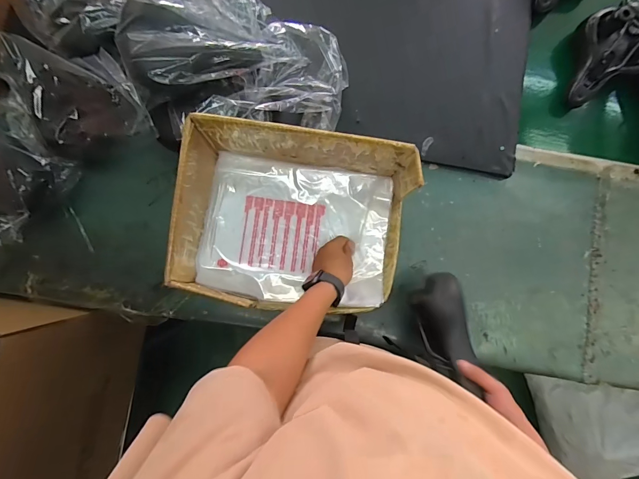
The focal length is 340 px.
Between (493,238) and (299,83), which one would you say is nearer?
(299,83)

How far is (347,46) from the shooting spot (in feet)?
2.73

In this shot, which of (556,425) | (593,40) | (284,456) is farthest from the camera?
(556,425)

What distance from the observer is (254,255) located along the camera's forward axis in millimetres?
728

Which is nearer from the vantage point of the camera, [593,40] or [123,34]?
[123,34]

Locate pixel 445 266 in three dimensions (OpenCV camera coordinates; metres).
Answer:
(0.294, 0.063, 0.789)

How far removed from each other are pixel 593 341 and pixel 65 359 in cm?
117.5

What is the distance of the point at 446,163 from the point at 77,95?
0.80m

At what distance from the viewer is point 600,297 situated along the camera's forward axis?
0.79m

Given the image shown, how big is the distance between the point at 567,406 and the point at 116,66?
69.05 inches

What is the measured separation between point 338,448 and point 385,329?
577 mm

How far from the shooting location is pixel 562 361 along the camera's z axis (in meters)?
0.77

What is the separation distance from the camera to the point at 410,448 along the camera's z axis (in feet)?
0.71

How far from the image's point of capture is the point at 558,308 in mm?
786

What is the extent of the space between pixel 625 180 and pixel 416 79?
560 millimetres

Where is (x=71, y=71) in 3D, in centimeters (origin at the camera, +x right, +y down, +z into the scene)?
(-49.4, -33.5, 67.3)

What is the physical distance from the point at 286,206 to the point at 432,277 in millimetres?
339

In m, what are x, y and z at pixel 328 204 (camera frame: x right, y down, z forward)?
(0.020, -0.079, 0.750)

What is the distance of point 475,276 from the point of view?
0.78 m

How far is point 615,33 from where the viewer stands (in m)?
0.80

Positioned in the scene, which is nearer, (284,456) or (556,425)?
(284,456)

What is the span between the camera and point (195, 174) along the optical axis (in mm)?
611

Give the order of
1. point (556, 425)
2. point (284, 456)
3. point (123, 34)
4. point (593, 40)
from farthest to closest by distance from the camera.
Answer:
point (556, 425) > point (593, 40) > point (123, 34) > point (284, 456)
